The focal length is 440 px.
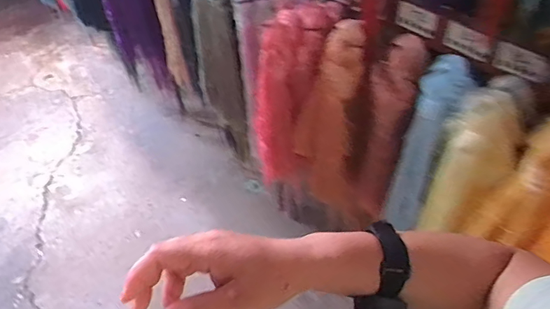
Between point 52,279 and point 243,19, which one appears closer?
point 243,19

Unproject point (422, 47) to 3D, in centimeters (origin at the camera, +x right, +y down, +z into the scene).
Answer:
(28.9, -20.9, 86.7)

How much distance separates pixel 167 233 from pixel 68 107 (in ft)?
3.401

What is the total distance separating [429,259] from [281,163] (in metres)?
0.777

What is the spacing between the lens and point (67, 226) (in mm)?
1848

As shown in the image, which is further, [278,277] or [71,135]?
[71,135]

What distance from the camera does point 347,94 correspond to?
0.925 m

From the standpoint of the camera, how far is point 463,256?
397 mm

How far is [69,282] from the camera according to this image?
1683mm

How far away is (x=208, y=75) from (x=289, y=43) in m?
0.429

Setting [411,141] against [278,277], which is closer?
[278,277]

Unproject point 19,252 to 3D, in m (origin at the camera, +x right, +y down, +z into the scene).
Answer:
(-1.028, 0.394, 1.782)

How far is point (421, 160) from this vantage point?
2.919 ft

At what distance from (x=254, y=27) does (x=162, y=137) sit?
1.246 metres

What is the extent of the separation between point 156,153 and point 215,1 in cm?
114.1

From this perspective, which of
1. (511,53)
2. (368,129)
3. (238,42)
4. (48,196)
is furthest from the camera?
(48,196)

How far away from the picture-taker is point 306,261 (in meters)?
0.367

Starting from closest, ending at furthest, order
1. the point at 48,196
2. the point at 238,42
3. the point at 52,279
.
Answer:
the point at 238,42 → the point at 52,279 → the point at 48,196

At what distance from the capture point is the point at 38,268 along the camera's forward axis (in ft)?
5.662

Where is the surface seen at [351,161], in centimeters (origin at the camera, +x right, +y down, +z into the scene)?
(18.6, 1.6, 107.5)

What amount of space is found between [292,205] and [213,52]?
0.630 meters

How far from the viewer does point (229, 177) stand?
2.032 metres

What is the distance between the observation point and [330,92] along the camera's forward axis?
0.941 meters
